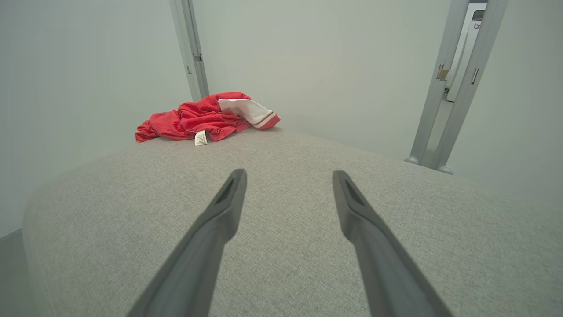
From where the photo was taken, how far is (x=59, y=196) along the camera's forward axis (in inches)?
14.03

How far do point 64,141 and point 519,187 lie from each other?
1345mm

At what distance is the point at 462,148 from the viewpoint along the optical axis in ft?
1.856

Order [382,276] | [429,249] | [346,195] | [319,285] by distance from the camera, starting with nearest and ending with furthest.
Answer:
1. [382,276]
2. [346,195]
3. [319,285]
4. [429,249]

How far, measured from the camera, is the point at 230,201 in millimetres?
86

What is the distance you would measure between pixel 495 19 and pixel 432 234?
0.511 metres

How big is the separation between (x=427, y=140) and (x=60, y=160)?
117.2 centimetres

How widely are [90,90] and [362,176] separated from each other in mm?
910

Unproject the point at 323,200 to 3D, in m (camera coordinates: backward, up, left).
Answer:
(-0.293, -0.058, -0.057)

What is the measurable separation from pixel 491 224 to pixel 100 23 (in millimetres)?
1108

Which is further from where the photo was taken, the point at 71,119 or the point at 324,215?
the point at 71,119

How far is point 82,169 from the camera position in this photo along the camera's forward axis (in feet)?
1.389

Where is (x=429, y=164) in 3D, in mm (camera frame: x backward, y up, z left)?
(-639, -21, -442)

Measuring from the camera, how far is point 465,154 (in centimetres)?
56.7

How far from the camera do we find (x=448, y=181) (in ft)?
1.107

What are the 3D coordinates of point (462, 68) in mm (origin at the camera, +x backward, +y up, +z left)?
(-505, 215, -434)

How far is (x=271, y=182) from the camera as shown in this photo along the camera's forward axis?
0.334 m

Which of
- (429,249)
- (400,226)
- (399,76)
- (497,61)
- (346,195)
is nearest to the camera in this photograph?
(346,195)

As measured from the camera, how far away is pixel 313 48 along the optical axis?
27.82 inches

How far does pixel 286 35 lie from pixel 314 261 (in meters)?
0.743

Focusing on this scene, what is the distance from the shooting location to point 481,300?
0.177 metres

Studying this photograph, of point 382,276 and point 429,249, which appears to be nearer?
point 382,276

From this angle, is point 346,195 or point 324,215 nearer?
point 346,195
